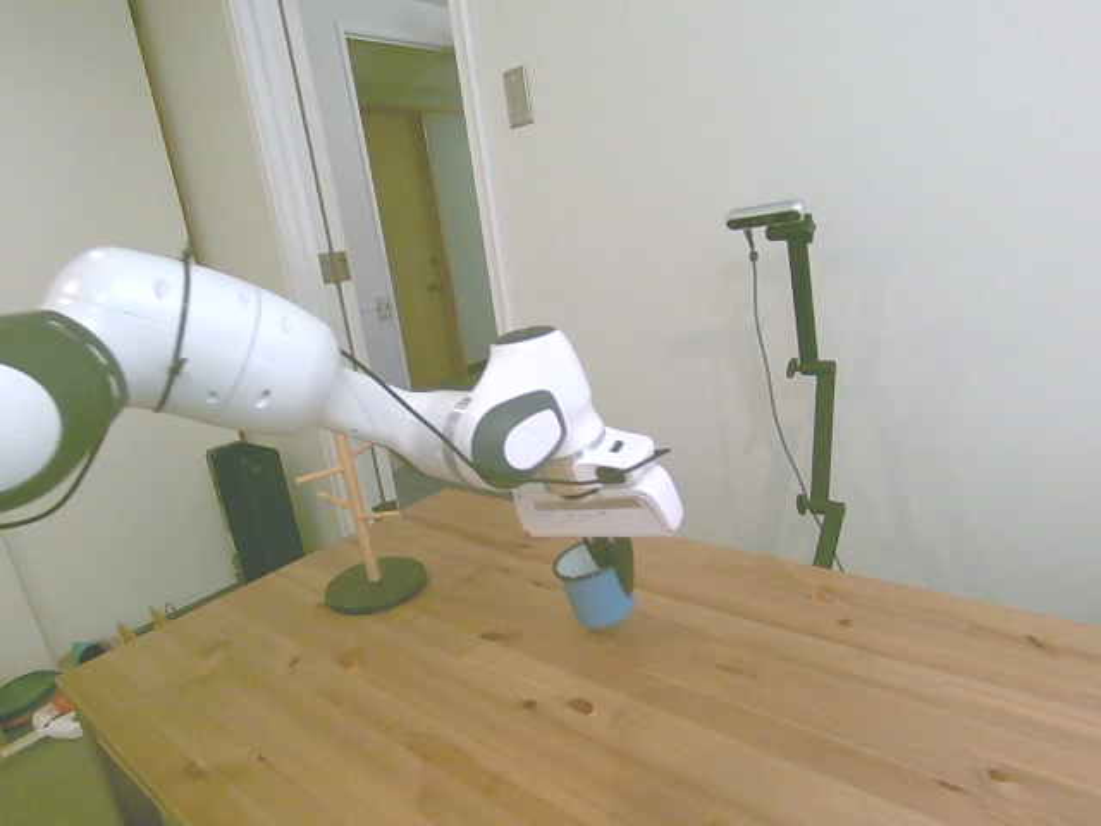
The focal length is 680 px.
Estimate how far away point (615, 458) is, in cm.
70.9
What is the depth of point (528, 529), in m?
0.820
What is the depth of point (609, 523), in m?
0.758
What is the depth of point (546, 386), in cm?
67.2
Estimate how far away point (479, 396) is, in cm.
65.9
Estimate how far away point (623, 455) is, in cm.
71.2
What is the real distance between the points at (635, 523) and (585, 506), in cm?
6.0
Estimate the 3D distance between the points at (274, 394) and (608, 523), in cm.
40.0
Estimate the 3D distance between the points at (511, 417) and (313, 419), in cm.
18.0
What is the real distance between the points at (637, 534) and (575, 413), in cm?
15.9
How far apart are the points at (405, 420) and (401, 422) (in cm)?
0.5
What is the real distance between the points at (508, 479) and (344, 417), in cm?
16.5
